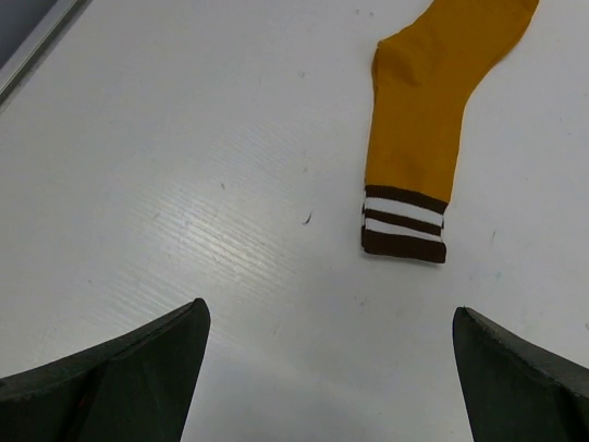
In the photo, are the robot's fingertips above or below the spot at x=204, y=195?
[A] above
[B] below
B
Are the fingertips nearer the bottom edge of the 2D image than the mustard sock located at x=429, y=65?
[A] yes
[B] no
A
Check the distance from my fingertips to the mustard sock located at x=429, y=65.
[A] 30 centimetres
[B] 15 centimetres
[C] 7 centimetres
A
